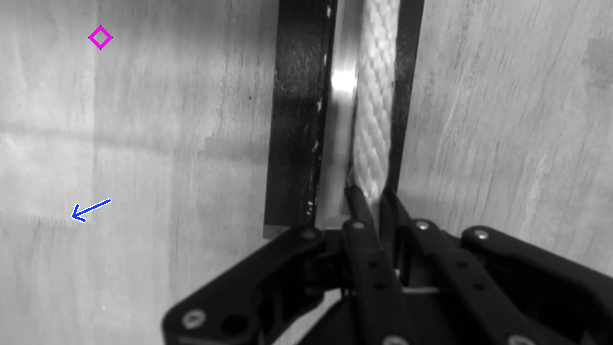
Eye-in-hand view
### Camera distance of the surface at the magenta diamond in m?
0.228

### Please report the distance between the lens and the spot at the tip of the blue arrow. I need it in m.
0.252

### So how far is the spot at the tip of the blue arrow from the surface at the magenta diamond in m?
0.127

